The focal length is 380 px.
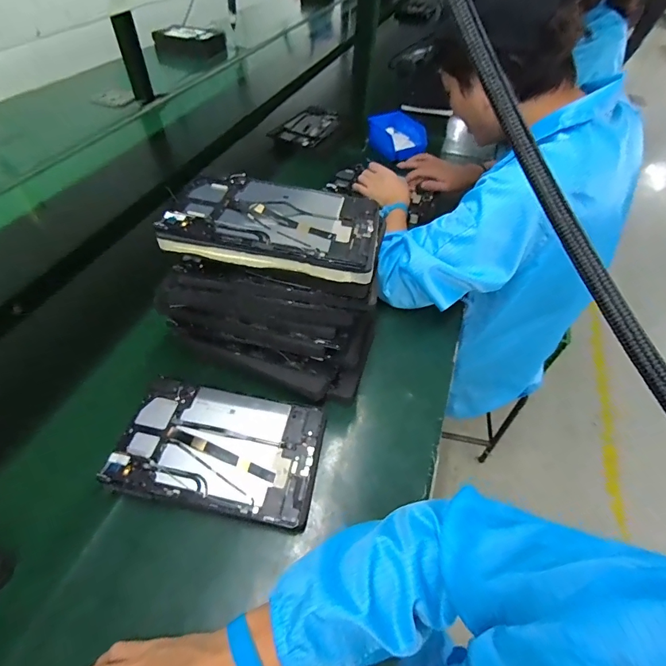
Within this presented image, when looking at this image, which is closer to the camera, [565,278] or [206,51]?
[565,278]

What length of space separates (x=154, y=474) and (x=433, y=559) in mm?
326

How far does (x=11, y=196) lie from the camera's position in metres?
1.12

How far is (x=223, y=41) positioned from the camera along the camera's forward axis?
1.66 metres

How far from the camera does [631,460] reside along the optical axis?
1.29 m

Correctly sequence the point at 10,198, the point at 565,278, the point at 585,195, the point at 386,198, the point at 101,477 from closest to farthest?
the point at 101,477, the point at 585,195, the point at 565,278, the point at 386,198, the point at 10,198

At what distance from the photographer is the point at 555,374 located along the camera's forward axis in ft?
4.93

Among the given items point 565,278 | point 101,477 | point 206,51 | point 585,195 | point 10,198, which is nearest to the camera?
point 101,477

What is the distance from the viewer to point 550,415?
140.8 centimetres

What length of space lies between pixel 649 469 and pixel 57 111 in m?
2.11

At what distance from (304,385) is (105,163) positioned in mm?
1242

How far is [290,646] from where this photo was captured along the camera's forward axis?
12.80 inches

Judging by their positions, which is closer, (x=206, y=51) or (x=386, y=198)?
(x=386, y=198)

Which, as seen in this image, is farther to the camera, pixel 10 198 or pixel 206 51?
pixel 206 51

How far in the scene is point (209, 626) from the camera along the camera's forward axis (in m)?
0.41

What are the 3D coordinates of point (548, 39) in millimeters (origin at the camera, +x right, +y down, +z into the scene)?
(302, -412, 541)

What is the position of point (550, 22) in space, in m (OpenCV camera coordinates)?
(0.300, -0.429, 0.531)

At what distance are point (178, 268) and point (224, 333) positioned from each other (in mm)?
107

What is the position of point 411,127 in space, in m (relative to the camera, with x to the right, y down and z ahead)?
(0.211, -0.549, 1.030)

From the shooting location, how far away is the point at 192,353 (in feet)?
1.92

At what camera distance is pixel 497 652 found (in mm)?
267

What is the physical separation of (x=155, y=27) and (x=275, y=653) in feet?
6.76

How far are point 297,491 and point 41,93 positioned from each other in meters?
1.25
